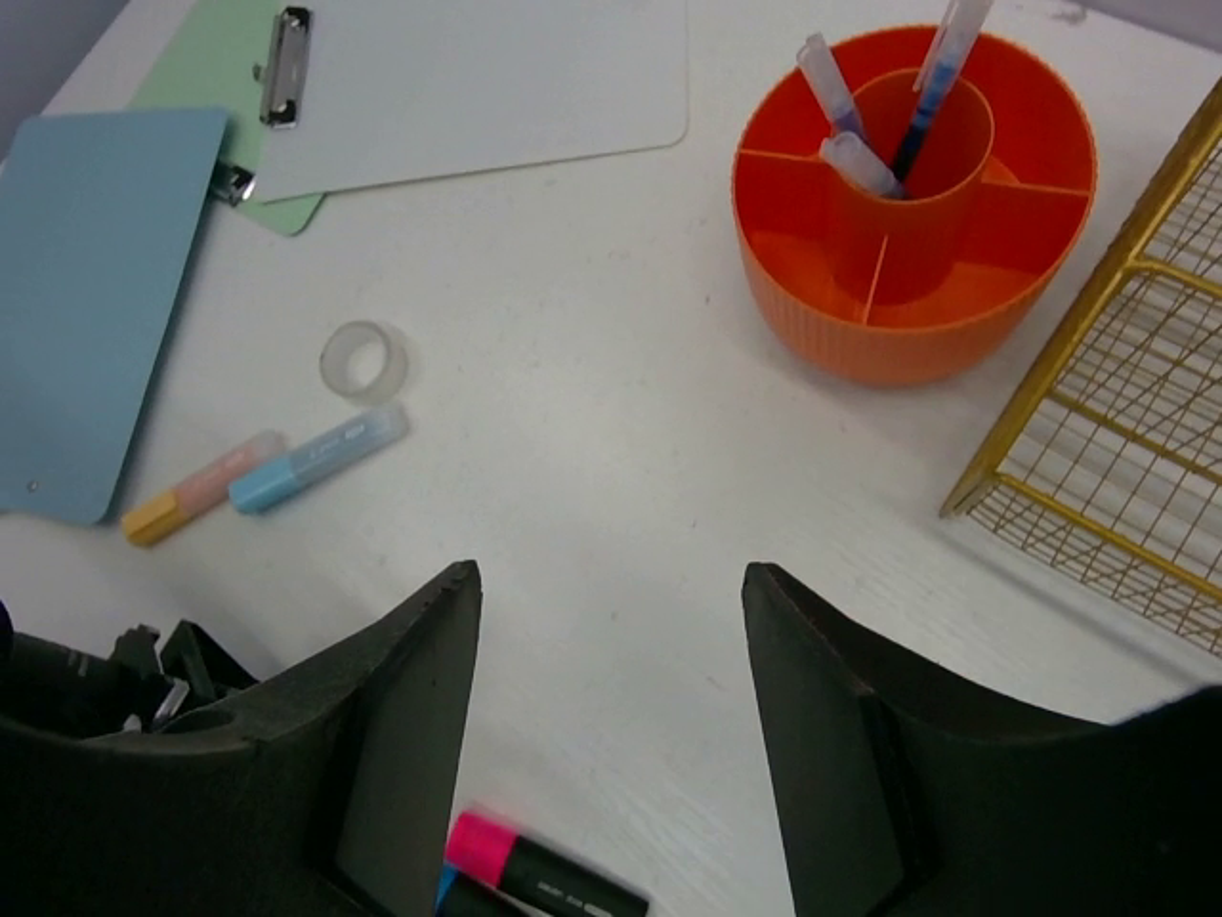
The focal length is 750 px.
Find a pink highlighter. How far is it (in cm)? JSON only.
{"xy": [155, 520], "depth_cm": 46.8}
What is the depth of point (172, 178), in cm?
53.8
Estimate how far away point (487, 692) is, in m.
0.407
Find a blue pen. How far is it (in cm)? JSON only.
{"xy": [329, 453], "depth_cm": 44.9}
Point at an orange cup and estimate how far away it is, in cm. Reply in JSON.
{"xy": [892, 249], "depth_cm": 32.4}
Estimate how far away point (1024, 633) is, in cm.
35.1
